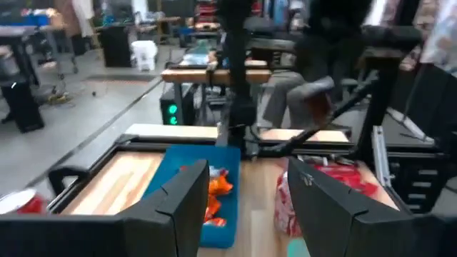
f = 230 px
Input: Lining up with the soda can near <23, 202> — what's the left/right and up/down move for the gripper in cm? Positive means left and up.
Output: (32.9, -16.9)
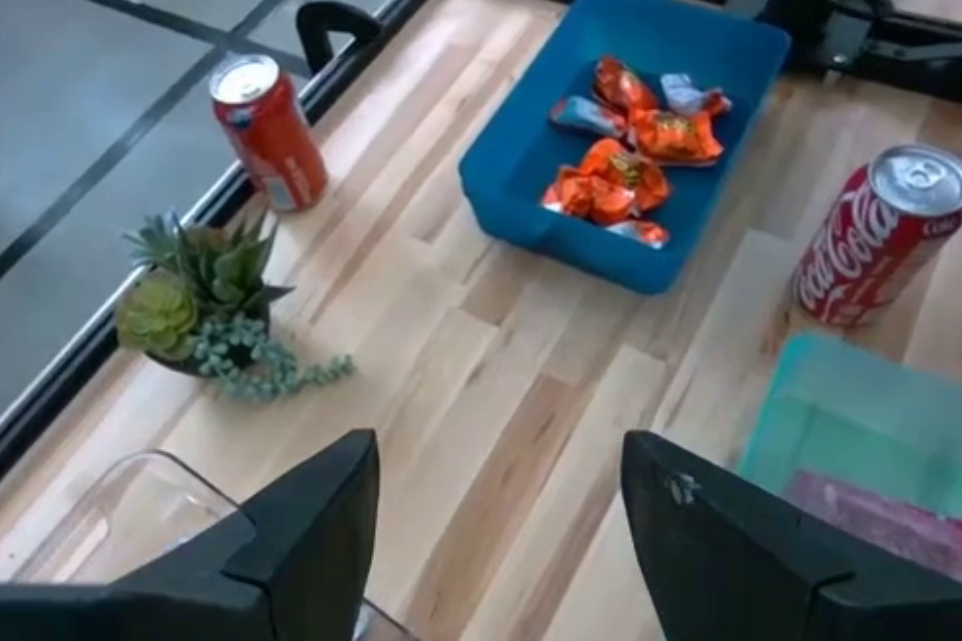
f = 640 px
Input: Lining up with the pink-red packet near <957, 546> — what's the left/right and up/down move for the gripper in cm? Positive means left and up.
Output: (-29.5, -18.3)
